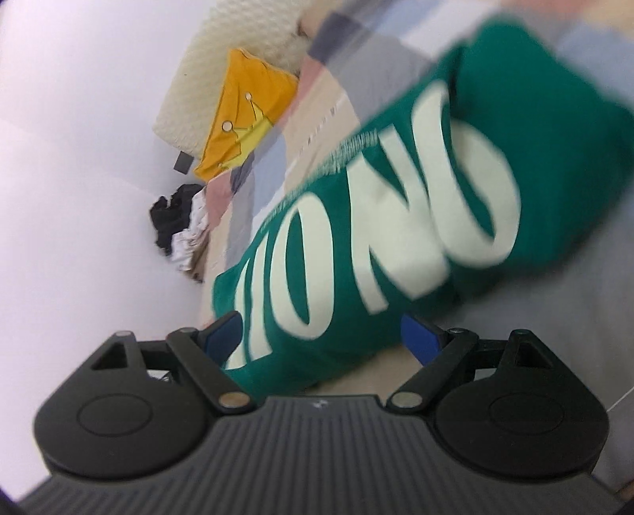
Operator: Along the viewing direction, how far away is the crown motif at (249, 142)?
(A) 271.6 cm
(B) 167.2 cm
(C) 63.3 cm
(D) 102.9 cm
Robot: (D) 102.9 cm
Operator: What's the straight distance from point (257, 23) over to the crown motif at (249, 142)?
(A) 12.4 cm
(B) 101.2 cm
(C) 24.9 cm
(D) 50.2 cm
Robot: (D) 50.2 cm
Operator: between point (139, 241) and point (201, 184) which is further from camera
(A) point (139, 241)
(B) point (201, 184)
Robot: (B) point (201, 184)
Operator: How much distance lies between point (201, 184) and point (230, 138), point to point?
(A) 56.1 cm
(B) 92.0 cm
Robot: (A) 56.1 cm
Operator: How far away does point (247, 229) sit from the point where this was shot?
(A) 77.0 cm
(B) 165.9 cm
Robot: (A) 77.0 cm
